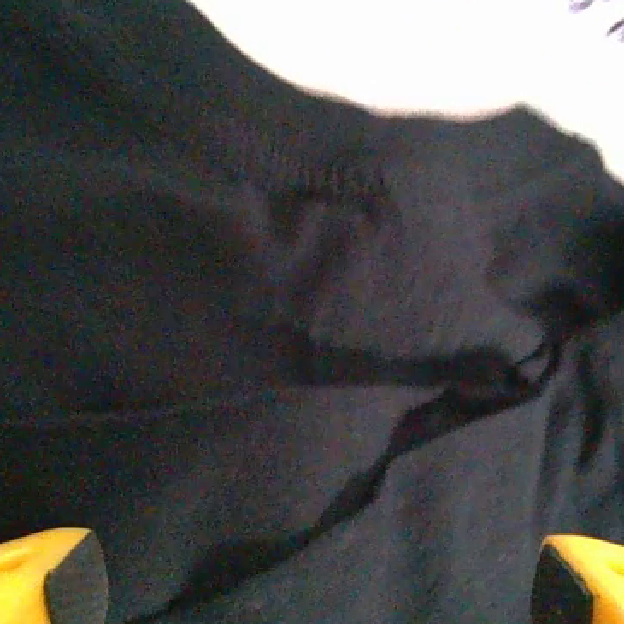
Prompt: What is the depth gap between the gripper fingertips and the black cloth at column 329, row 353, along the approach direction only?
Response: Approximately 2.7 in

